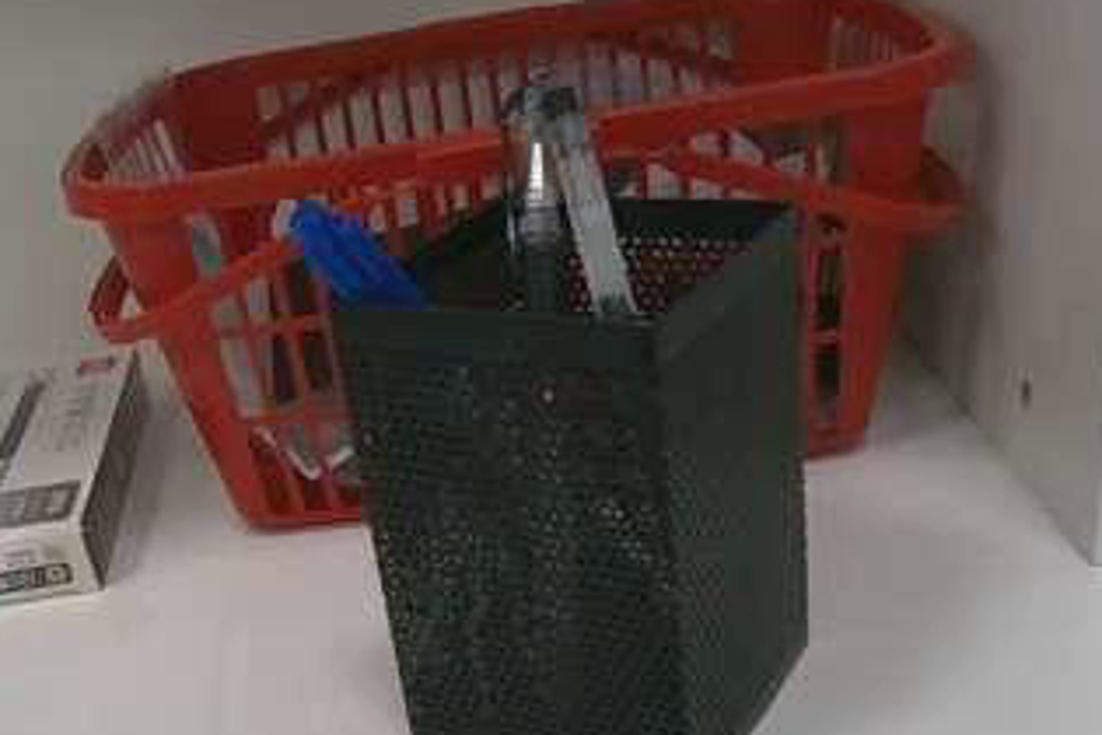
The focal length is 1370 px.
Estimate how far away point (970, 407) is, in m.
0.419
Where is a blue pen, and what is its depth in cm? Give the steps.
Position in the image: (341, 260)
Opposite edges: (302, 200), (387, 307)
Span in pixels = √((387 - 302)² + (307 - 200)²) = 137 px
Actual span ≈ 2.6 cm
Depth = focal length × actual span / span in pixels = 1370 × 2.6 / 137 = 26.0 cm
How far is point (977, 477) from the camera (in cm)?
38.7
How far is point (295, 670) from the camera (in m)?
0.354
